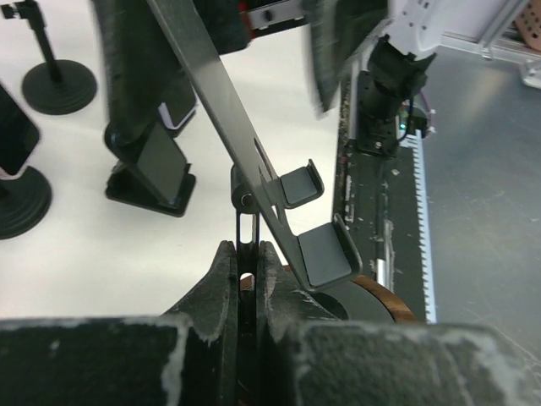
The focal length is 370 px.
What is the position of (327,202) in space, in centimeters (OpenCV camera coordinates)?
(8.5, -0.1, 55.2)

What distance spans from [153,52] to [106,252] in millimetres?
354

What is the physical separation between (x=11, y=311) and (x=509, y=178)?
76.0 cm

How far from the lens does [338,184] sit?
1.881 feet

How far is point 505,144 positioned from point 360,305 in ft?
2.193

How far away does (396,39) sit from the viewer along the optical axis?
0.526 m

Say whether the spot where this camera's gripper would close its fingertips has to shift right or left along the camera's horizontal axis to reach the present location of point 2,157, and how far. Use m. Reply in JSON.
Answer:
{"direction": "left", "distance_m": 0.255}

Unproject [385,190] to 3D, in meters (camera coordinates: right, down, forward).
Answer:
(0.177, -0.019, 0.577)

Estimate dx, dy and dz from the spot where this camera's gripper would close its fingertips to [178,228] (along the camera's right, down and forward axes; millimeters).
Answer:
(-116, 16, 341)

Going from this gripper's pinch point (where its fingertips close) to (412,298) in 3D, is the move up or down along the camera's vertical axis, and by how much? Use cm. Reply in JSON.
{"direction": "down", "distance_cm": 10.7}

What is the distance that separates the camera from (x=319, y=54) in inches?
4.51

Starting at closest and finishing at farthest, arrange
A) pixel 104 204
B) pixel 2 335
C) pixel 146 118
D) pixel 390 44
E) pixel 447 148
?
pixel 2 335 → pixel 146 118 → pixel 104 204 → pixel 390 44 → pixel 447 148

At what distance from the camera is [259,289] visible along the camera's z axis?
0.312ft

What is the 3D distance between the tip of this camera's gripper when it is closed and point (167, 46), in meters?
0.109

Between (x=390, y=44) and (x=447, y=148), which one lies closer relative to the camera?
(x=390, y=44)

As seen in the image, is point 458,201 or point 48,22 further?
point 48,22

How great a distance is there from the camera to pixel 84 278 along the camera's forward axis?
43.5cm

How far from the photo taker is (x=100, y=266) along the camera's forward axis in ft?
1.460

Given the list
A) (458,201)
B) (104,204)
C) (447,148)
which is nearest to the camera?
(104,204)

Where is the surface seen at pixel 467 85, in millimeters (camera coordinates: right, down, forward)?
(397, -238, 750)

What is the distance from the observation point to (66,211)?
1.557 feet

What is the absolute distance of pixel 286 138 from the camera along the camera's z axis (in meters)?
0.603

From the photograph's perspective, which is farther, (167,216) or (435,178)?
(435,178)

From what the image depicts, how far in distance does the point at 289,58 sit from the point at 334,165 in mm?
254

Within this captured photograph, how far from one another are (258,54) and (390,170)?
33.1cm

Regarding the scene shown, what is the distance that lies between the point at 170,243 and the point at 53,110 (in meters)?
0.289

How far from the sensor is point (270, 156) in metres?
0.577
